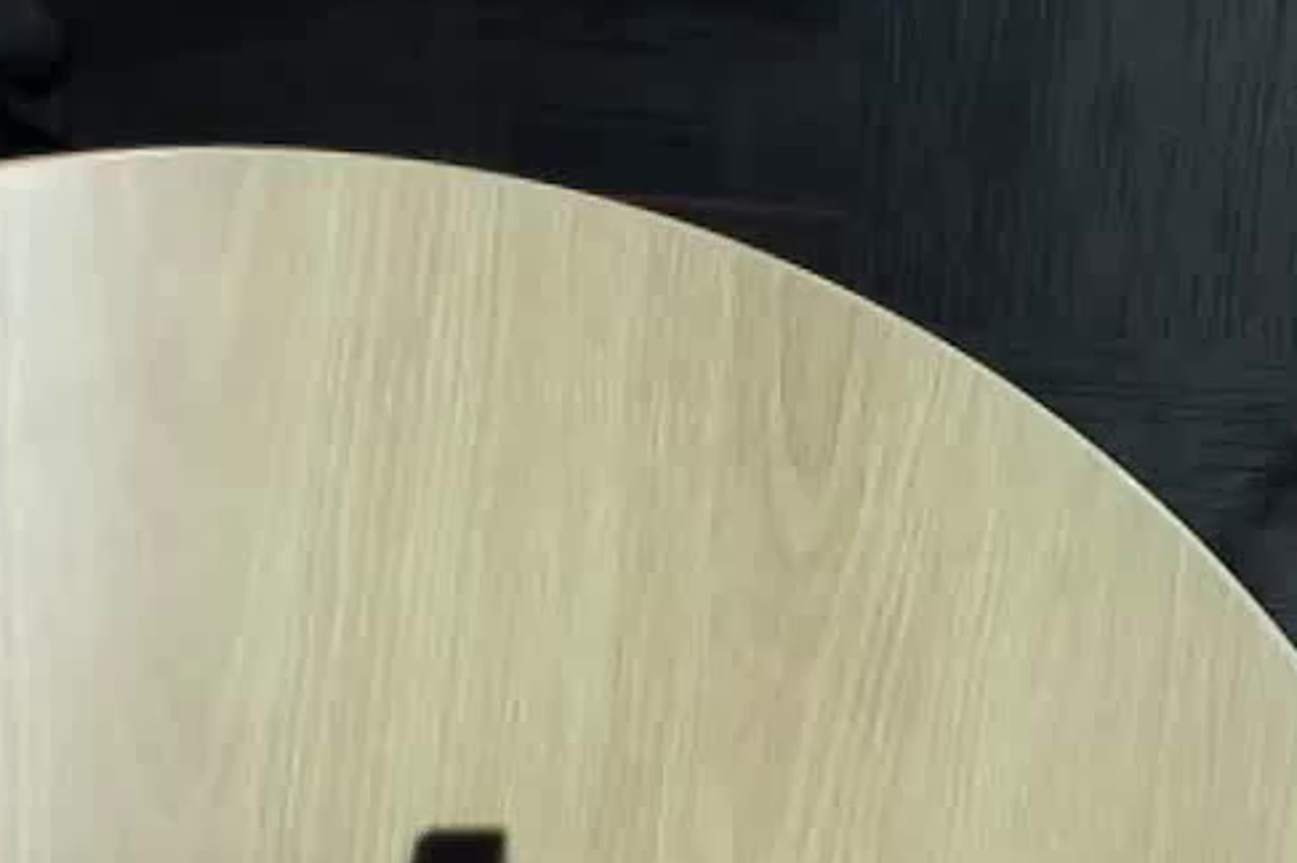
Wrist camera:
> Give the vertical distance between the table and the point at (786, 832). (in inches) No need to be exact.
0 inches
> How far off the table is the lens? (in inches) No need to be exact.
25 inches
